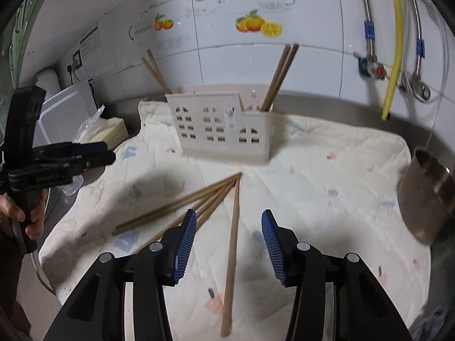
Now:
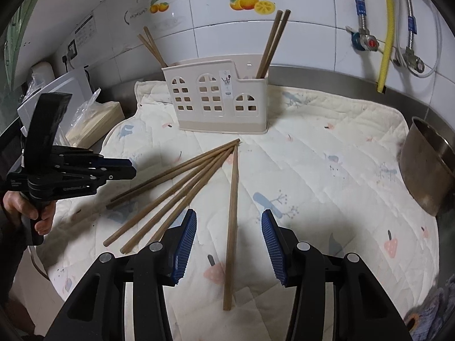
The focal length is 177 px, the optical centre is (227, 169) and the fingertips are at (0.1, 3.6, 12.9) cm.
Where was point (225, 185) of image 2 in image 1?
[226, 222]
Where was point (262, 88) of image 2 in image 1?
[266, 122]
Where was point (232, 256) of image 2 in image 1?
[230, 289]
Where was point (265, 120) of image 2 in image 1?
[268, 152]
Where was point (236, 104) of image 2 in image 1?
[239, 136]
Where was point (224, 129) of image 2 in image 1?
[227, 159]
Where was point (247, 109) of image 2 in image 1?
[250, 141]
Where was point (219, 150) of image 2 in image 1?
[221, 183]
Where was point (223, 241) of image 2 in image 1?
[222, 276]
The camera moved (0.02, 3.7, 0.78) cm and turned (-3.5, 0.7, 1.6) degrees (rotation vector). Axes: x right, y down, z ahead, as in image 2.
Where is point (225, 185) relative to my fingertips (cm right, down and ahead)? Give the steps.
Match in image 1: (226, 222)
Lens distortion: too large to triangulate
Estimated depth ≈ 23.9 cm
Right of the camera = (x - centre x) * depth / focal length = (225 - 227) * 23.9 / 177 = -0.3 cm
Down from the camera = (y - centre y) * depth / focal length = (185 - 169) * 23.9 / 177 = 2.2 cm
From the fingertips = (right, down, depth) - fingertips = (-0.3, 2.2, 23.9) - (0.1, 3.6, 12.9) = (-0.4, -1.4, 11.0) cm
Would the fingertips close on that exact spot? no
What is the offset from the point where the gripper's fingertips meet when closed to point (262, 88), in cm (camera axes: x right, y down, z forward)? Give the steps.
Match in image 1: (266, 122)
Lens distortion: too large to triangulate
Estimated depth ≈ 26.5 cm
Right of the camera ≈ 5.8 cm
Down from the camera ≈ -13.4 cm
From the fingertips = (right, down, depth) - fingertips = (5.8, -13.4, 26.5) - (0.1, 3.6, 12.9) = (5.7, -17.0, 13.6) cm
Would the fingertips close on that exact spot? no
